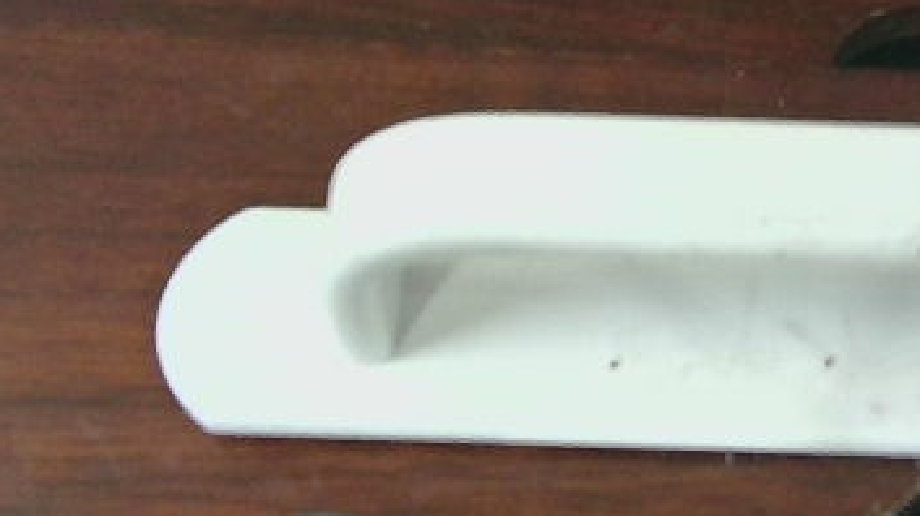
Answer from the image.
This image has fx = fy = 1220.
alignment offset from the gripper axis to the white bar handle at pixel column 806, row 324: Right 1.0 centimetres, up 2.4 centimetres
